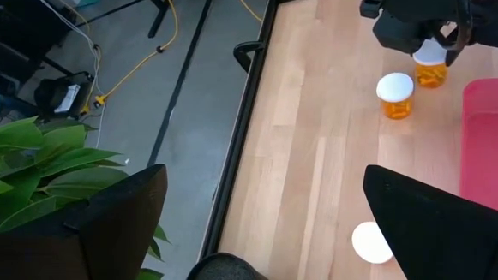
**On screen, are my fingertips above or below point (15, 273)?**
above

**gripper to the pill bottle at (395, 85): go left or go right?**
right

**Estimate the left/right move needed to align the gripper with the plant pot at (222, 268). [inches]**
1.0 inches left

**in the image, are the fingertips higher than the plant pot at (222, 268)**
yes

